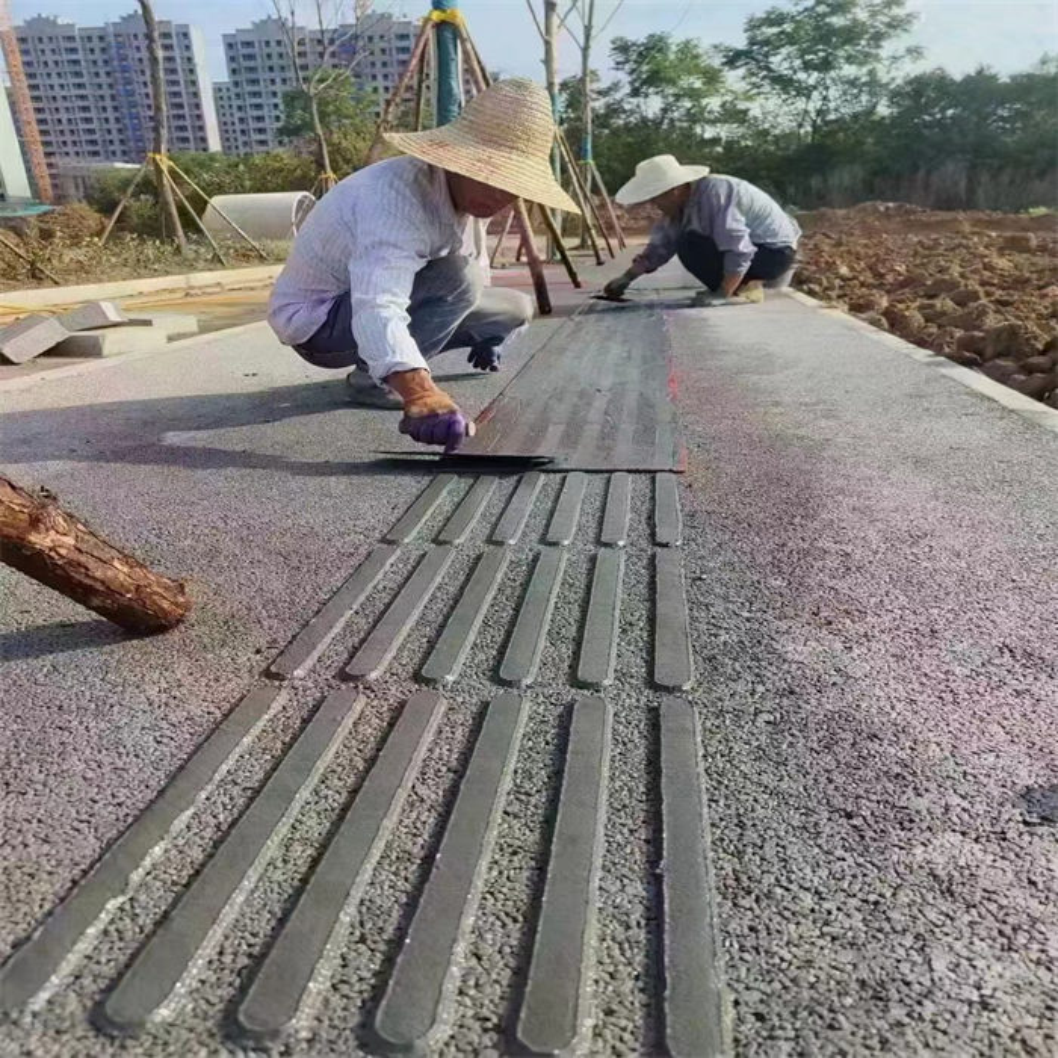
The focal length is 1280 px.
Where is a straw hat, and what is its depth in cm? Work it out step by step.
Location: (498, 142)
Edges: (384, 133), (550, 153)
Size in the image = sqrt((550 - 384)^2 + (153 - 133)^2) = 167 px
Physical size: about 36.8 cm
Distance from the camera = focal length * physical size / size in the image = 1280 * 36.8 / 167 = 282.1 cm
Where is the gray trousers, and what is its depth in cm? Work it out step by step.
Location: (431, 315)
Edges: (295, 348), (525, 293)
Size in the image = sqrt((525 - 295)^2 + (348 - 293)^2) = 236 px
Physical size: about 58.5 cm
Distance from the camera = focal length * physical size / size in the image = 1280 * 58.5 / 236 = 317.3 cm
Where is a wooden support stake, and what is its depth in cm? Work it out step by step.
Location: (520, 204)
Edges: (460, 23), (550, 313)
Size in the image = sqrt((550 - 460)^2 + (313 - 23)^2) = 304 px
Physical size: about 112.3 cm
Distance from the camera = focal length * physical size / size in the image = 1280 * 112.3 / 304 = 472.8 cm
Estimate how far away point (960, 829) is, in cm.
203.0
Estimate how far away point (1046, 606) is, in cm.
233.7
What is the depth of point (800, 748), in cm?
211.7
